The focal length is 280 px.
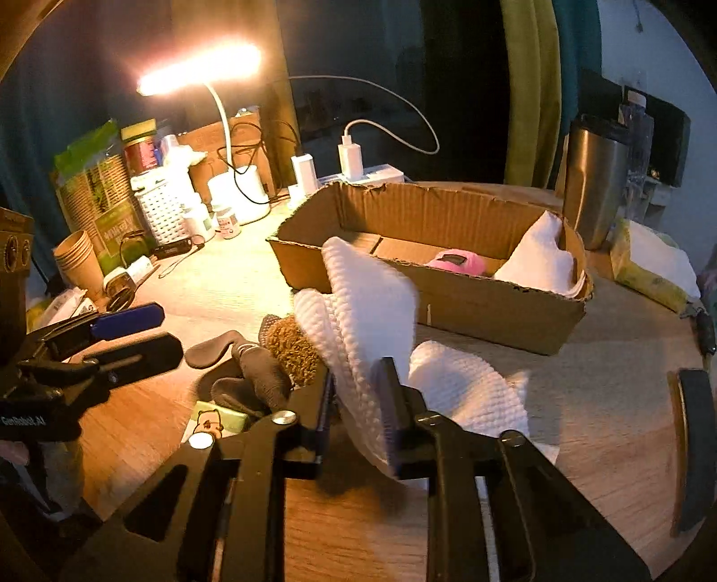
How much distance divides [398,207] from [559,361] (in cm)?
22.0

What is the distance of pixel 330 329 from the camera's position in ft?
0.431

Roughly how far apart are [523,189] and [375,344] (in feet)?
1.487

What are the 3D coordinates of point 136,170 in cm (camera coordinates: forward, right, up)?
(30.6, -34.8, 19.6)

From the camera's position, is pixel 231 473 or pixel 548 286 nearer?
pixel 231 473

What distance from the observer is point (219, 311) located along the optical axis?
0.880ft

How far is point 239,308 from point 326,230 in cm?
13.2

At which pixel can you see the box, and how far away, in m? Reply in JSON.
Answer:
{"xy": [447, 296], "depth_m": 0.178}

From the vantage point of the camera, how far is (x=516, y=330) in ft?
0.565

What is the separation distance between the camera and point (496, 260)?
26.3 centimetres

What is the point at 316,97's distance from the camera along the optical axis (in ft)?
1.731

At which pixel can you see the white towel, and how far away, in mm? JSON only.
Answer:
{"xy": [372, 309], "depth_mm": 141}

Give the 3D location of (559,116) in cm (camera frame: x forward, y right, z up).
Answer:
(56.1, 66.3, 57.1)

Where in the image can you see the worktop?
(604,371)

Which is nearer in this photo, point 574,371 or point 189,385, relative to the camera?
point 574,371

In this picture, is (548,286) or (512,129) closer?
(548,286)

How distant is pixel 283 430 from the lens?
72mm

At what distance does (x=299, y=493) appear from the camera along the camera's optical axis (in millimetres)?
135

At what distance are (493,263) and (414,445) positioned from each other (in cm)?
23.9

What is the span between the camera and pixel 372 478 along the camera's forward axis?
0.456 ft
